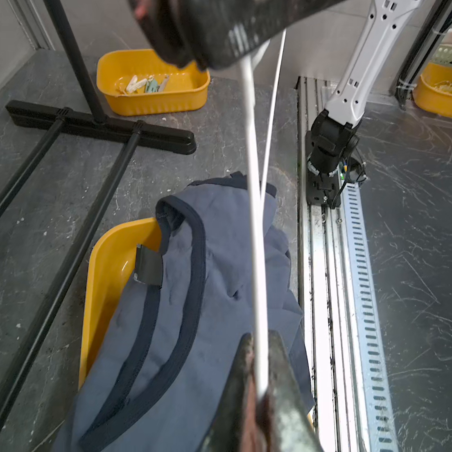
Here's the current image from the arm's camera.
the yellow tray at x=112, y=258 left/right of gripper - left
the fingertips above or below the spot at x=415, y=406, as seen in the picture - above
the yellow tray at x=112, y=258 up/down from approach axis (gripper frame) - down 185 mm
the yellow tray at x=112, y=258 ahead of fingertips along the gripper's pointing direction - 276 mm
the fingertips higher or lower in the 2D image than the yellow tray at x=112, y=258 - lower
